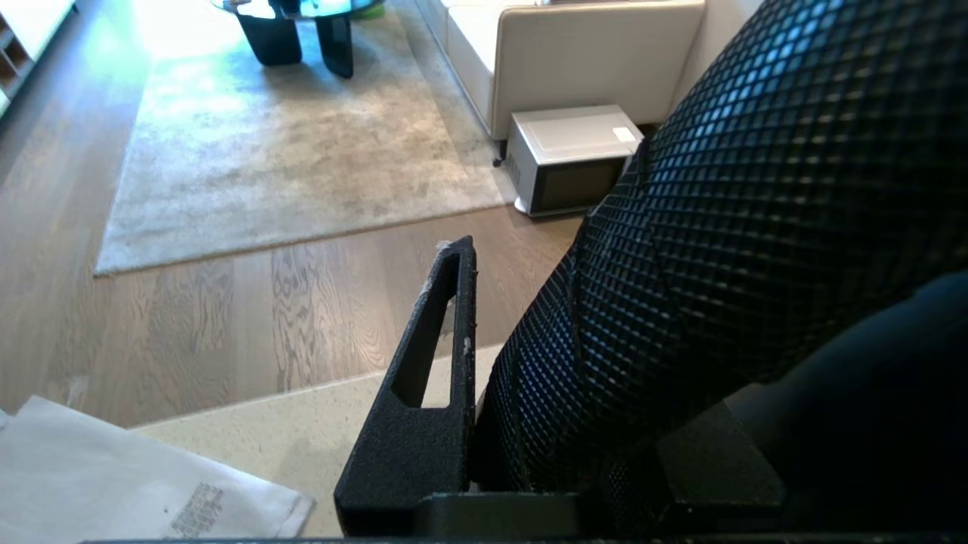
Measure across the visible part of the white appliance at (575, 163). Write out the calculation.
Physical size ≈ 41.2 cm
Edges: (571, 108), (579, 210)
Size in the image = √((579 - 571)² + (210 - 108)²) = 102 px
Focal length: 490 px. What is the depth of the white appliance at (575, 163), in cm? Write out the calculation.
Distance = focal length · physical size / size in the image = 490 · 41.2 / 102 = 197.9 cm
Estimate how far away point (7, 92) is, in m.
2.295
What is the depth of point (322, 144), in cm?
229.6
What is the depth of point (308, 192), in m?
2.086
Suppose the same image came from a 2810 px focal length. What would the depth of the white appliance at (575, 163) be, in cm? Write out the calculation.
Distance = focal length · physical size / size in the image = 2810 · 41.2 / 102 = 1135.0 cm
